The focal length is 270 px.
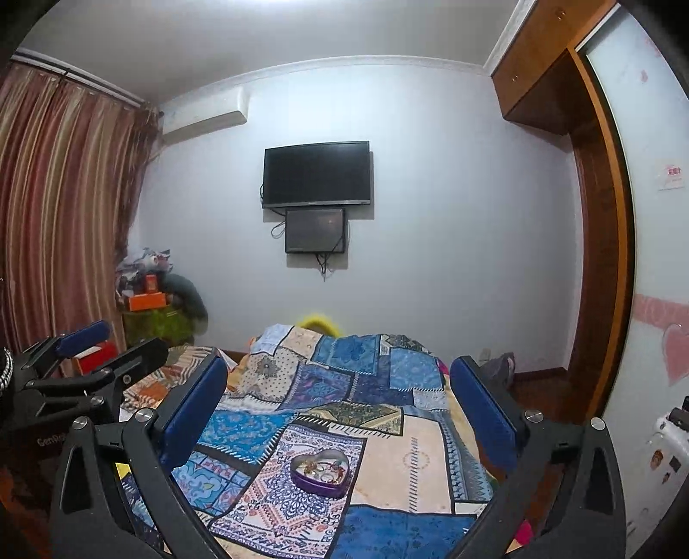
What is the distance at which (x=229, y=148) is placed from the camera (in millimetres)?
1772

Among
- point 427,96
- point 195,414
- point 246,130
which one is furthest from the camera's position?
point 246,130

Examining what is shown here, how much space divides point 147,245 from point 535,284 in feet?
10.581

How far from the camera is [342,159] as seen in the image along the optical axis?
62.67 inches

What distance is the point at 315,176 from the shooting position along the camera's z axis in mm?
1628

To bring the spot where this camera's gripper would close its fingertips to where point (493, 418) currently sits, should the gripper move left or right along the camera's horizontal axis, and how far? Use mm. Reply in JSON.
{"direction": "right", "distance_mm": 59}

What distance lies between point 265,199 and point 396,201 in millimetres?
872

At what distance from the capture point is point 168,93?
1.660 meters

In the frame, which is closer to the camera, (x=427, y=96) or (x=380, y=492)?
(x=380, y=492)

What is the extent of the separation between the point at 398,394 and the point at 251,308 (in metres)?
1.356

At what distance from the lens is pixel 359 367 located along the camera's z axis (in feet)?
3.155

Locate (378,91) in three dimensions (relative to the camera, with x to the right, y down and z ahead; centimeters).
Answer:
(31.4, -142.2, 156.2)

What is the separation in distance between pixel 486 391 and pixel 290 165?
1803 millimetres

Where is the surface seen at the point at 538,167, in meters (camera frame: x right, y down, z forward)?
(1.540, -0.888, 1.429)

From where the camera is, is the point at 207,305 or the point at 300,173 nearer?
the point at 300,173

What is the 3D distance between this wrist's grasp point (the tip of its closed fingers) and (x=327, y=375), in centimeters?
80.6

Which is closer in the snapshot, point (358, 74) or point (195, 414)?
point (195, 414)

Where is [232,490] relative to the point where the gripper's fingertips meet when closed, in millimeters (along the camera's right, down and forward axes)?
(-168, 297, 181)

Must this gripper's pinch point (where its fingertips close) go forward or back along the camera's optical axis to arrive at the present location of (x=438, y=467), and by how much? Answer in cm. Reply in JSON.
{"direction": "forward", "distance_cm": 25.3}

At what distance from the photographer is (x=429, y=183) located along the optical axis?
159.4 cm

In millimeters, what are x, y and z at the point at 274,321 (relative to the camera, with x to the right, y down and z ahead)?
(-439, 266, 1855)

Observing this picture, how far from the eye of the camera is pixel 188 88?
1686 millimetres

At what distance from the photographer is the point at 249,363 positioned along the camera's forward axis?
922 mm

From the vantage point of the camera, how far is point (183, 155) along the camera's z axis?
1.840m

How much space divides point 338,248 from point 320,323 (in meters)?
0.525

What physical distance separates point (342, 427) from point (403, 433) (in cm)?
13.5

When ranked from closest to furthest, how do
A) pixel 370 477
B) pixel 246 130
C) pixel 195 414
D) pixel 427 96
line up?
pixel 195 414
pixel 370 477
pixel 427 96
pixel 246 130
